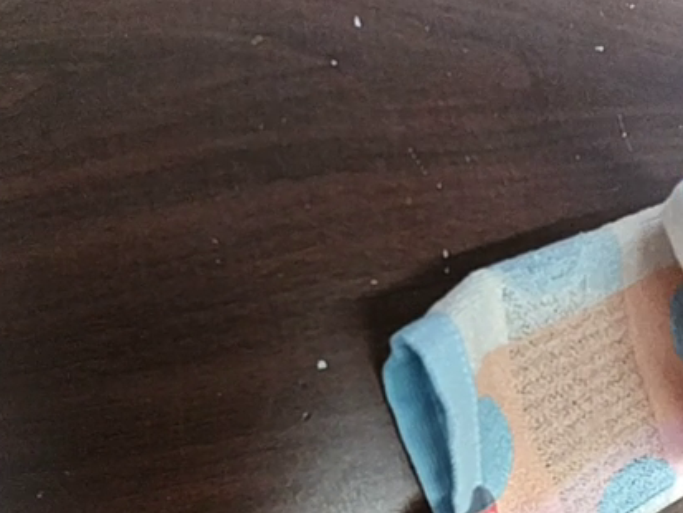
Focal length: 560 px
**Work out how much farther the spot at x=493, y=10 lies from the camera than the spot at x=119, y=121 does.
Options: 216mm | 24mm | 103mm | 50mm**
50mm

**Tell me the distance from the viewpoint to the spot at x=475, y=335.
Options: 269mm | 168mm**
168mm

**From the camera, how far is the spot at x=138, y=257?
Options: 166mm | 35mm | 76mm | 361mm**
166mm

**closer to camera: the spot at x=556, y=111 or the spot at x=235, y=459?
Options: the spot at x=235, y=459 | the spot at x=556, y=111**
the spot at x=235, y=459

**So how far away from us is the spot at x=263, y=254 in this picture?
Options: 176mm | 112mm**
176mm

**Find the real distance, not the image one, between the spot at x=119, y=121 and the spot at x=493, y=10.
Options: 158mm | 269mm**
158mm

